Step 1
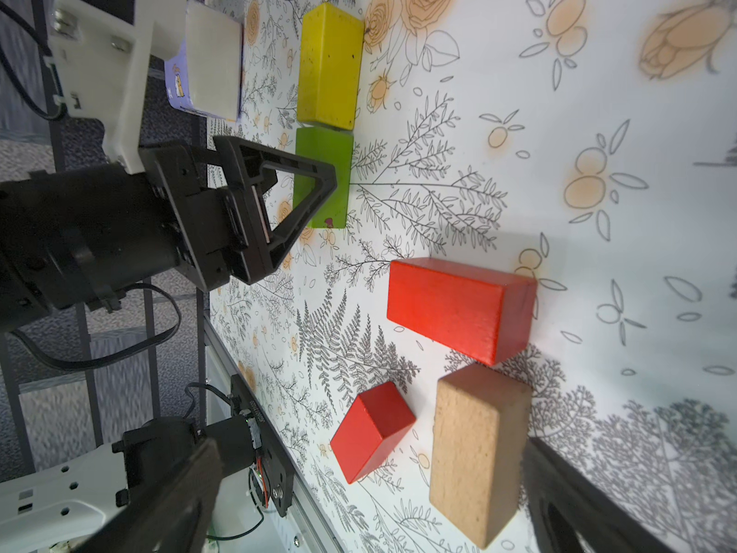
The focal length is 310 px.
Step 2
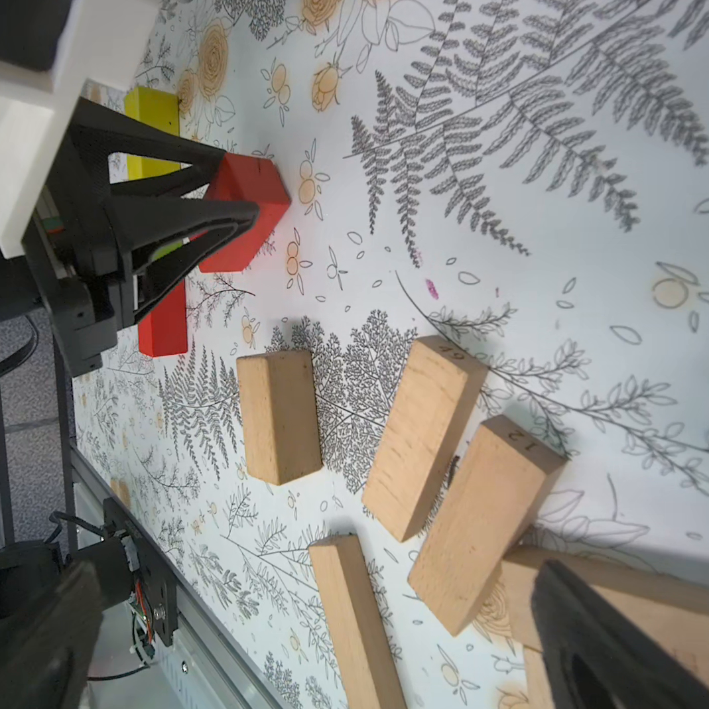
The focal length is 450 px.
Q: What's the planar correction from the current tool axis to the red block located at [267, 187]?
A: left by 2.4 cm, then up by 4.7 cm
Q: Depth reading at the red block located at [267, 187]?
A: about 23.1 cm
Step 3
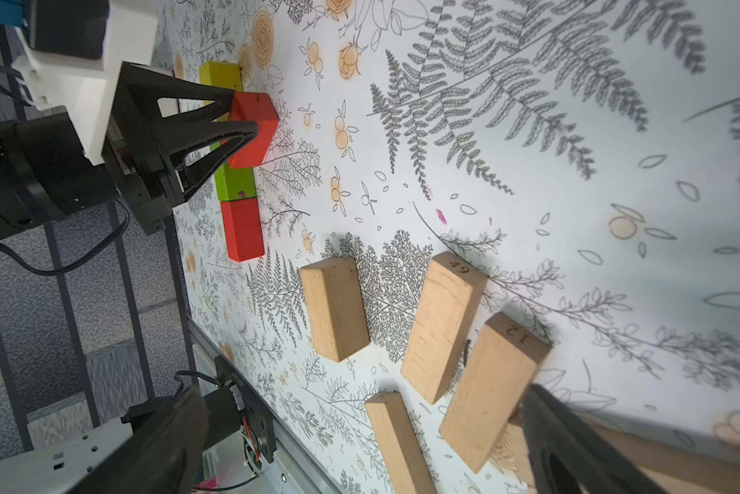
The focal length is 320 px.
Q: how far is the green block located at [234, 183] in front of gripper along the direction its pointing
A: about 23.5 cm
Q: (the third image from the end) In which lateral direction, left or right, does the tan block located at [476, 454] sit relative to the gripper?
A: right
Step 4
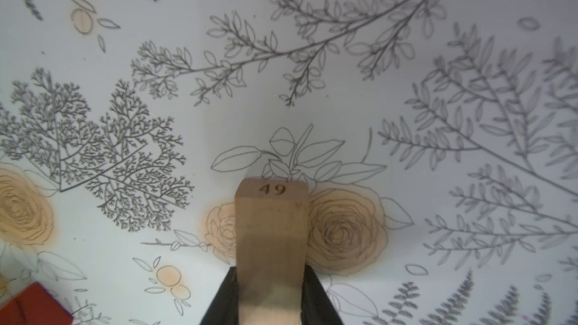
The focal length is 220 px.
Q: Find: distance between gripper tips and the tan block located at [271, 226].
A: about 3.3 cm
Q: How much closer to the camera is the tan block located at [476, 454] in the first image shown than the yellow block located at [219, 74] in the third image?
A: 17.6 cm
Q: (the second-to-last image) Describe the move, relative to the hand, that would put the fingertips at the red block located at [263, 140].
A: left by 8.6 cm, then up by 1.7 cm, then forward by 22.1 cm
